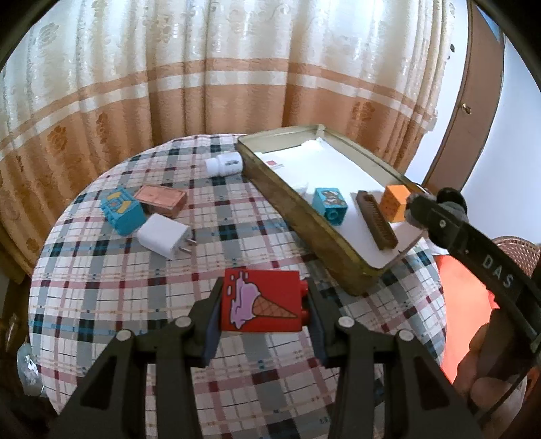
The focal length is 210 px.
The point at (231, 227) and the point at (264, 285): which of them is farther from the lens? point at (231, 227)
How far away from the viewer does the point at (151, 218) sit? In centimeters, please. 21.0
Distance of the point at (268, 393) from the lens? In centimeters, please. 12.3
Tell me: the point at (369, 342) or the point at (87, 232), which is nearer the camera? point at (369, 342)
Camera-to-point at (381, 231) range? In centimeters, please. 22.6
